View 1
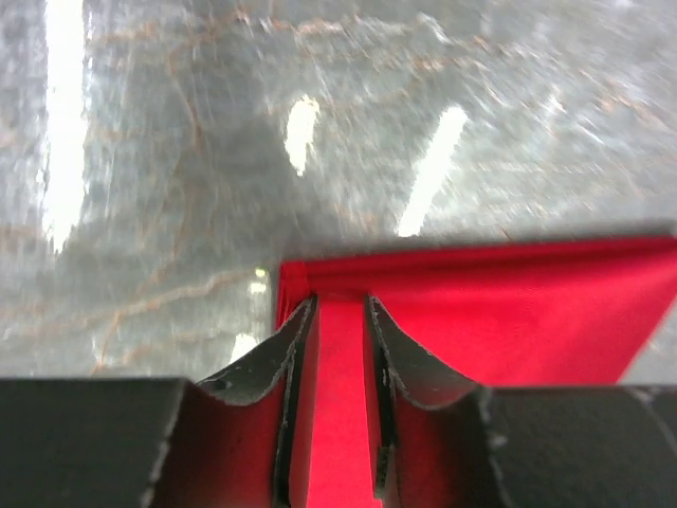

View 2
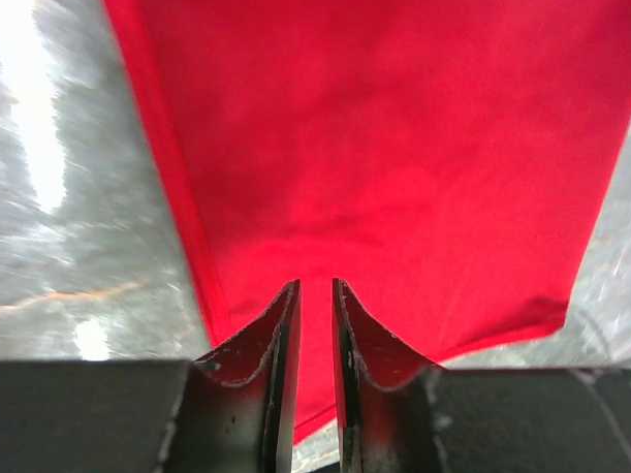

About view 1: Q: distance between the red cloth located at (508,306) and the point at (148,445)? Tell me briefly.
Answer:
~19 cm
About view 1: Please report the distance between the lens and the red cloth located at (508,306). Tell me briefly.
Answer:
20 cm or so.
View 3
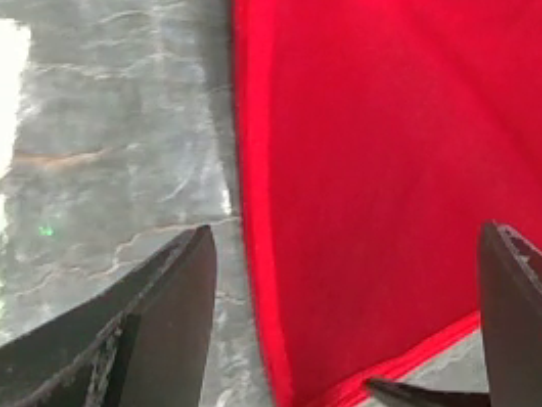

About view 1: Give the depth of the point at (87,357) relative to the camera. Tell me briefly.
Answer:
The depth is 14 cm.
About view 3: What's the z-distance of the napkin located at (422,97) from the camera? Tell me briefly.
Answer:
The camera is 34 cm from the napkin located at (422,97).
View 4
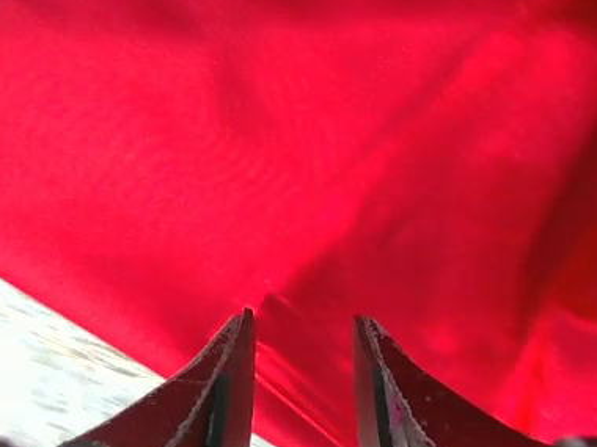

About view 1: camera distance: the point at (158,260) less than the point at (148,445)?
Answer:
No.
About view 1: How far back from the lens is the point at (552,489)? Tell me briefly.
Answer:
About 3 cm from the camera.
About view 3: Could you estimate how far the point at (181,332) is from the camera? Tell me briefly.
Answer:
About 12 cm.
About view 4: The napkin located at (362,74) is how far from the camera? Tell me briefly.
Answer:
15 cm from the camera.
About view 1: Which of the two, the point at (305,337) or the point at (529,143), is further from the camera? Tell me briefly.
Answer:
The point at (529,143), I'd say.
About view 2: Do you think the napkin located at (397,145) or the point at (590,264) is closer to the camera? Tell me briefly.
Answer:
The napkin located at (397,145) sits closer.
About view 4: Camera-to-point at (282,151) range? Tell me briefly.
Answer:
About 16 cm from the camera.
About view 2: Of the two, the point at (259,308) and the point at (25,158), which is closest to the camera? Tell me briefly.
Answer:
Looks like the point at (25,158).
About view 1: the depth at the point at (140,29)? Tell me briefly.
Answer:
I'd say 10 cm.
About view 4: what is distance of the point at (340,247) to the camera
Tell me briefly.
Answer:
Depth: 16 cm.
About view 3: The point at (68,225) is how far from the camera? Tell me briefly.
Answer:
Somewhere near 27 cm.
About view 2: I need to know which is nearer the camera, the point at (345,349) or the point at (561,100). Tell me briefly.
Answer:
The nearer one is the point at (345,349).
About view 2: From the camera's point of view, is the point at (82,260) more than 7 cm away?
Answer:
Yes.
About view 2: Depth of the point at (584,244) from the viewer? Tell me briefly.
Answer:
The camera is 28 cm from the point at (584,244).
